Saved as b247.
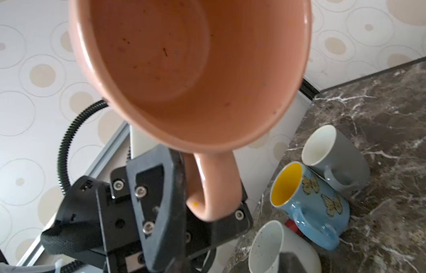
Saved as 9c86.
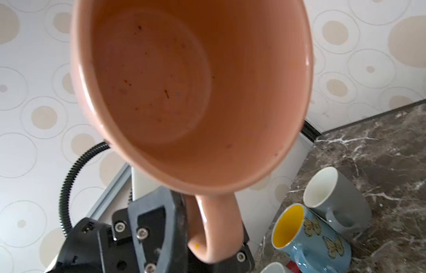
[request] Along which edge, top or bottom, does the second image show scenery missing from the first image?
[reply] top
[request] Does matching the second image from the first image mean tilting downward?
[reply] no
